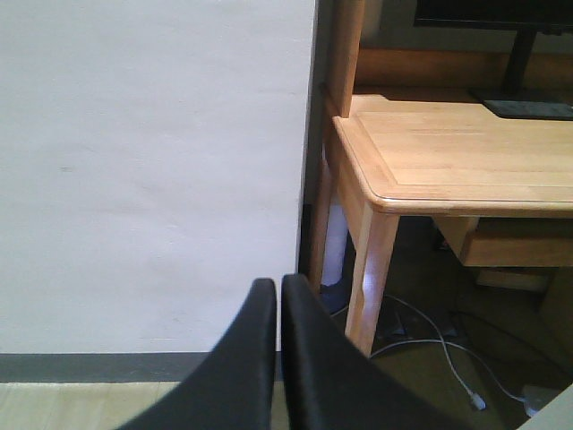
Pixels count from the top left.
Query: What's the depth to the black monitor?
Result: 31.7 inches
